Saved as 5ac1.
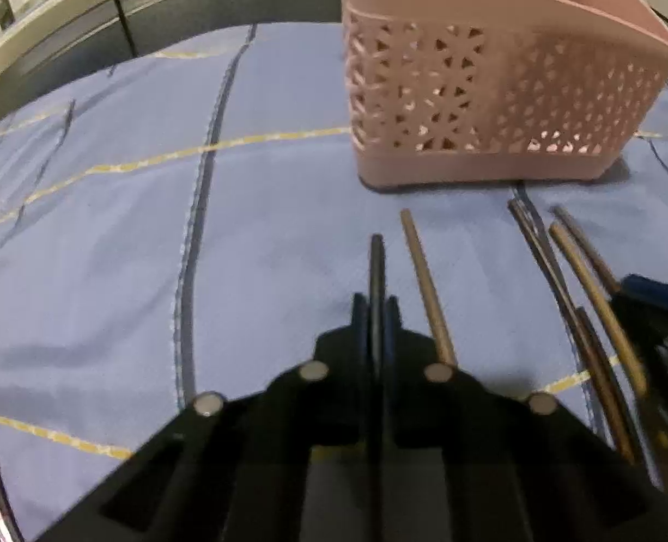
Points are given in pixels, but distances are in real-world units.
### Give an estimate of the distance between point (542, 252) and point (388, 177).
~83 millimeters

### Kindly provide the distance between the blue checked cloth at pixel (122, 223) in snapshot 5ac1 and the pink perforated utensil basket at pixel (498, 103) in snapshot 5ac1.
~188 millimeters

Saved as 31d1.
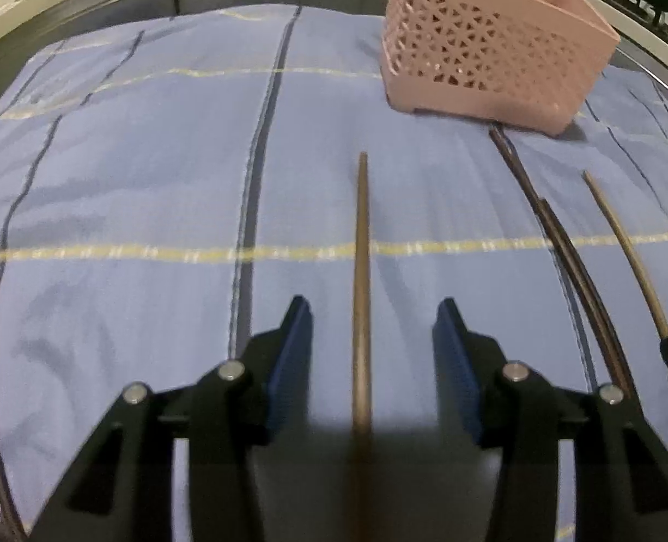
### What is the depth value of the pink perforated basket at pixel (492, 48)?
~157 millimeters

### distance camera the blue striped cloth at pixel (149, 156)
~165 millimeters

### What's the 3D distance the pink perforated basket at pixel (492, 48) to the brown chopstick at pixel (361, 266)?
~158 millimeters

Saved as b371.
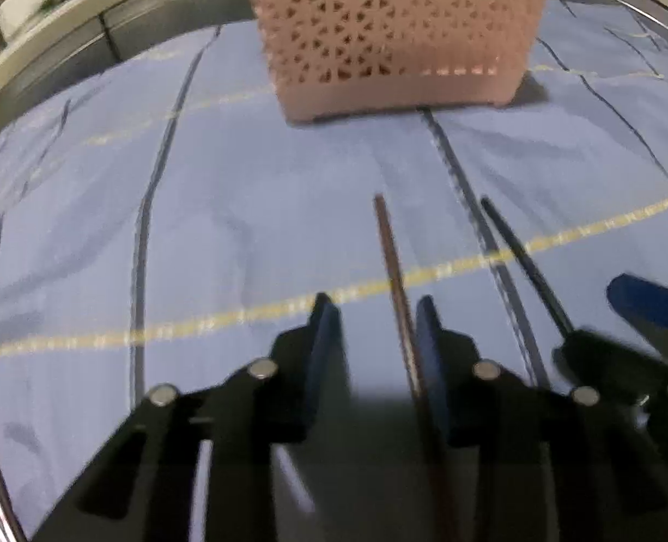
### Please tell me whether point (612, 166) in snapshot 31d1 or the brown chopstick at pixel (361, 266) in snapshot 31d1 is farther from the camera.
point (612, 166) in snapshot 31d1

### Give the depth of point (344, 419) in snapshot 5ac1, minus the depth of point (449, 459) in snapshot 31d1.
-39 millimeters

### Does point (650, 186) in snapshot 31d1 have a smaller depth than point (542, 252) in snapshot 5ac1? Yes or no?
no

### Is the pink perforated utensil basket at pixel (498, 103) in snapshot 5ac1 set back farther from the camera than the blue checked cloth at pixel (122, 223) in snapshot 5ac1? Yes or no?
no

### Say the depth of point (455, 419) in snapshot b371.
~70 millimeters

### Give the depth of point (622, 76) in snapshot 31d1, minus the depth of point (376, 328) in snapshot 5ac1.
224 millimeters

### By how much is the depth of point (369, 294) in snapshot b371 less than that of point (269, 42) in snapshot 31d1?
108 millimeters

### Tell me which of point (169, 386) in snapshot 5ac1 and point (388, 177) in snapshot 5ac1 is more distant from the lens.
point (388, 177) in snapshot 5ac1

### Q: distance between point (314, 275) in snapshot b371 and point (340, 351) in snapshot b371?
~34 millimeters

